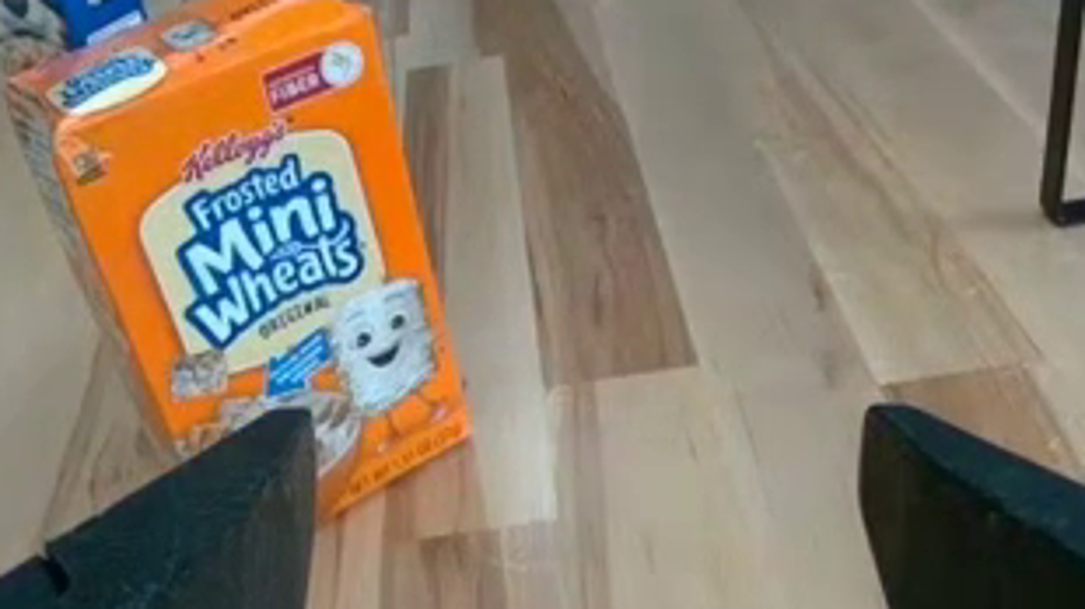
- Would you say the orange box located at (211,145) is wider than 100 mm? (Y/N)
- N.
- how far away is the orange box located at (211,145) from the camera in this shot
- That's 23.6 cm.
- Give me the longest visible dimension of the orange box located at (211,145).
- It's 12.6 cm long.
